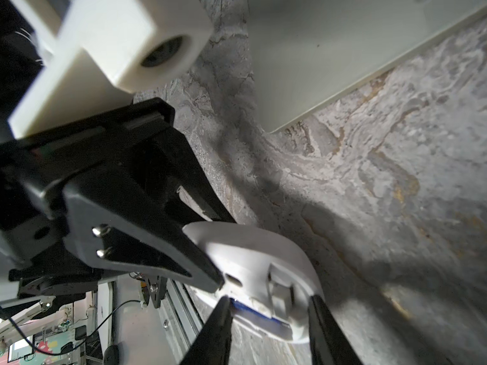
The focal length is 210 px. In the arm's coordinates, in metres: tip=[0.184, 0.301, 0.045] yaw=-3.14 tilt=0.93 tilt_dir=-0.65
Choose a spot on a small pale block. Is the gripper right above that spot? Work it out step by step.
Small pale block: at (280, 295)
Spot straight below the gripper: (281, 305)
Offset right in the image ≈ 0.000 m
Offset up in the image ≈ 0.004 m
Image right, in the arm's axes = (cos(yaw), sin(yaw)) = (cos(-3.14), sin(-3.14)) = (-1.000, -0.002)
Image up, in the arm's axes = (-sin(yaw), cos(yaw)) = (0.002, -1.000)
Move = offset right × image right + offset up × image up = 0.000 × (-1.000, -0.002) + 0.004 × (0.002, -1.000) = (0.000, -0.004) m
New position = tip + move = (0.184, 0.301) + (0.000, -0.004) = (0.184, 0.297) m
Length of the move = √(0.000² + (-0.004)²) = 0.004 m
Lined up (within 0.02 m)? 0.004 < 0.02, so yes
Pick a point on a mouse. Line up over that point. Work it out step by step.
Mouse: at (256, 258)
Spot straight below the gripper: (281, 305)
Offset right in the image ≈ -0.009 m
Offset up in the image ≈ 0.019 m
Image right, in the arm's axes = (cos(yaw), sin(yaw)) = (cos(-3.14), sin(-3.14)) = (-1.000, -0.002)
Image up, in the arm's axes = (-sin(yaw), cos(yaw)) = (0.002, -1.000)
Move = offset right × image right + offset up × image up = -0.009 × (-1.000, -0.002) + 0.019 × (0.002, -1.000) = (0.009, -0.019) m
New position = tip + move = (0.184, 0.301) + (0.009, -0.019) = (0.193, 0.282) m
Length of the move = √(0.009² + (-0.019)²) = 0.021 m
Lined up already (within 0.02 m)? 0.021 ≥ 0.02, so no
